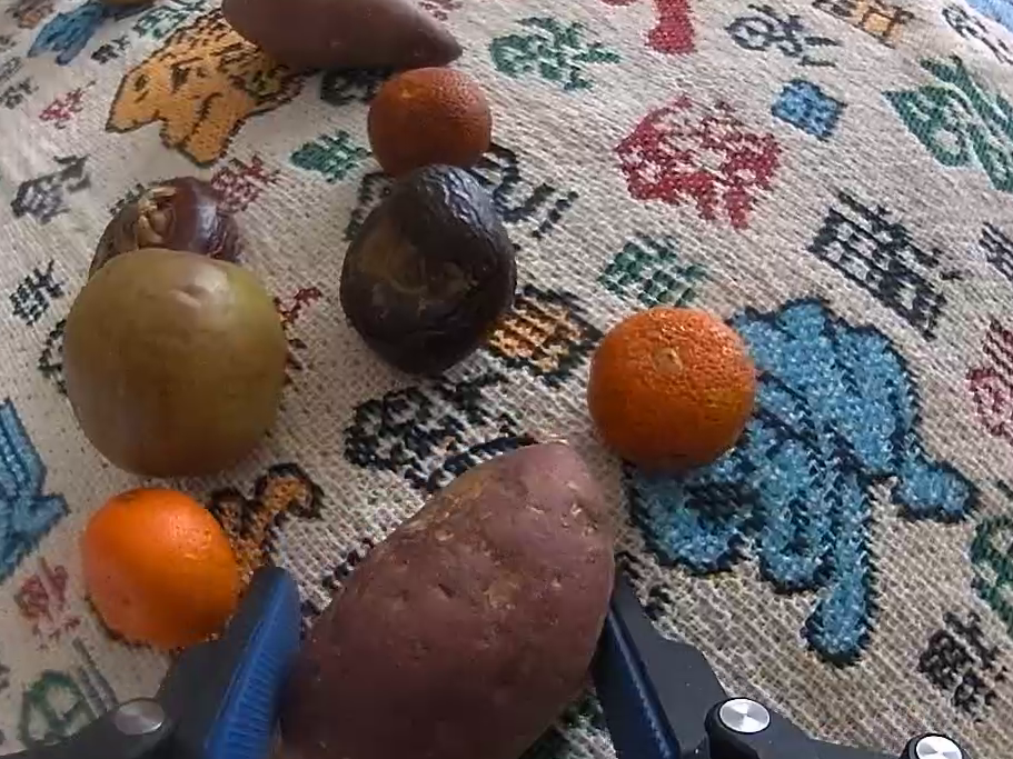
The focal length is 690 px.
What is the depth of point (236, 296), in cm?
12.8
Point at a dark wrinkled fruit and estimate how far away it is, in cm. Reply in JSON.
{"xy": [181, 212], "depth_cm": 16.4}
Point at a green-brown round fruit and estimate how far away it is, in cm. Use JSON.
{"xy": [176, 342], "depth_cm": 12.1}
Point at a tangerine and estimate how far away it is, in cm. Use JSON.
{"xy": [669, 382], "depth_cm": 11.8}
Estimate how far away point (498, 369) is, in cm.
15.0
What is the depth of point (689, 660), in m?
0.09
